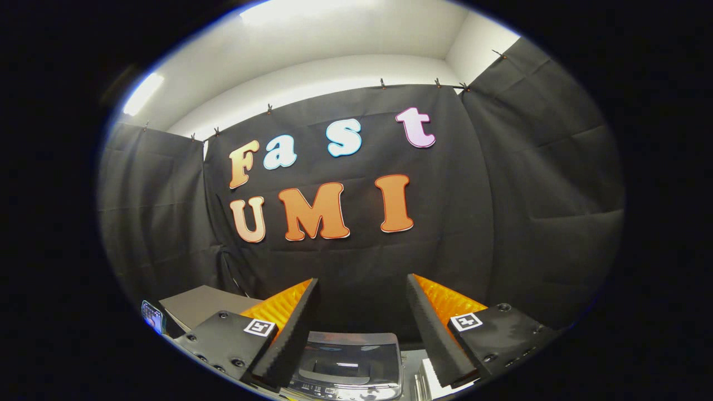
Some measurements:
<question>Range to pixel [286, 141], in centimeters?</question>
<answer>102</answer>
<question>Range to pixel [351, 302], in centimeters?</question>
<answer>92</answer>
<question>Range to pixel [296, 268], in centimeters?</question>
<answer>98</answer>
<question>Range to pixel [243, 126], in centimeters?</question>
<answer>112</answer>
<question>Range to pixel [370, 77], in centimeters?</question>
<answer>100</answer>
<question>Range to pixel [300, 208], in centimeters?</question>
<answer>96</answer>
